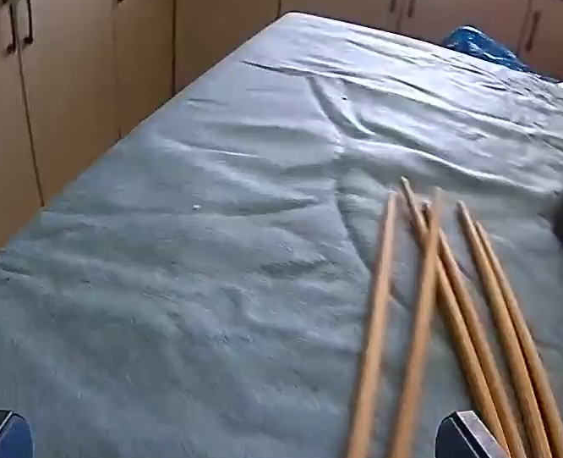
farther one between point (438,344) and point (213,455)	point (438,344)
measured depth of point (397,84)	13.4 inches
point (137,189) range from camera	9.6 inches
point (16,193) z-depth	38.5 inches
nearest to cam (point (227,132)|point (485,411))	point (485,411)
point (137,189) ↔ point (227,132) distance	2.6 inches
